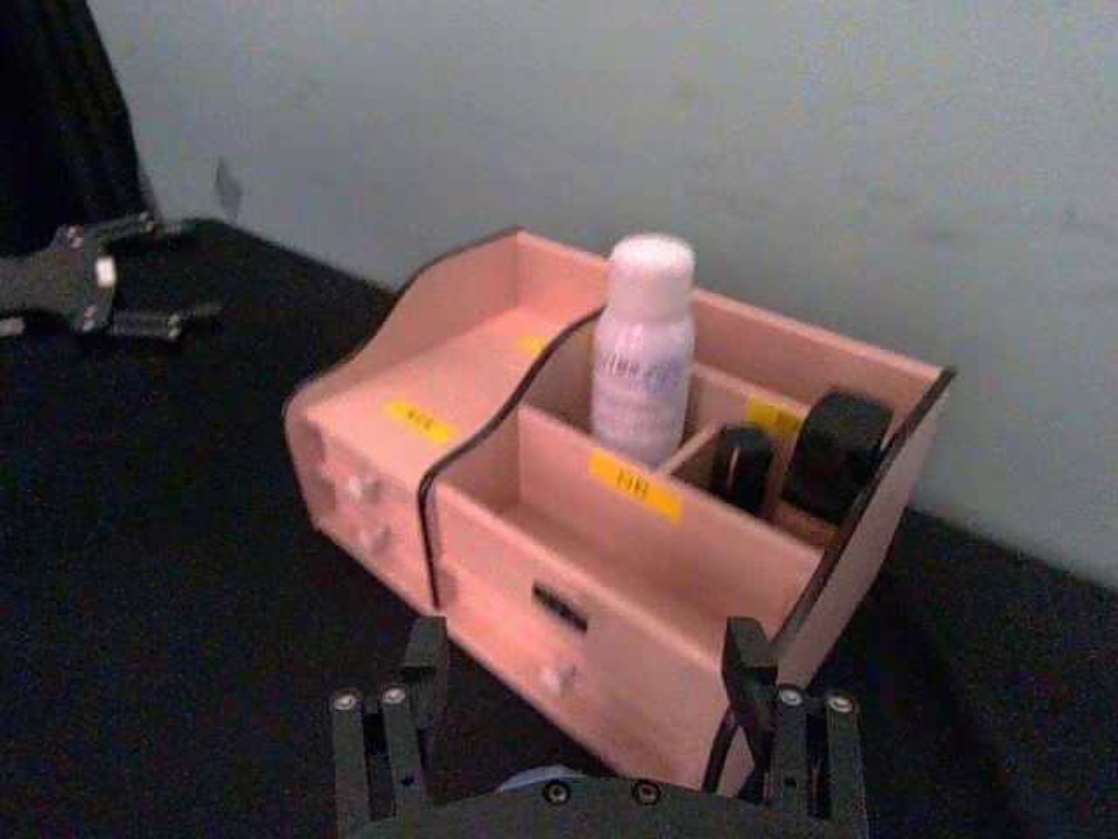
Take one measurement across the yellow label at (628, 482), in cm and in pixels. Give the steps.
Physical size ~ 4.9 cm
Edge pixels: (591, 461), (682, 513)
Size in pixels = sqrt((682 - 591)**2 + (513 - 461)**2) = 105 px
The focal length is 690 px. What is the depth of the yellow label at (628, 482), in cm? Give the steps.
Distance from the camera = focal length * physical size / size in pixels = 690 * 4.9 / 105 = 32.2 cm
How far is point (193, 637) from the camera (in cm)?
35.4
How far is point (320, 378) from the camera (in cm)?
38.1
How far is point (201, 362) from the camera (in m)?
0.58
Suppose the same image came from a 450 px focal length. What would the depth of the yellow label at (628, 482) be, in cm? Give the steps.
Distance from the camera = focal length * physical size / size in pixels = 450 * 4.9 / 105 = 21.0 cm
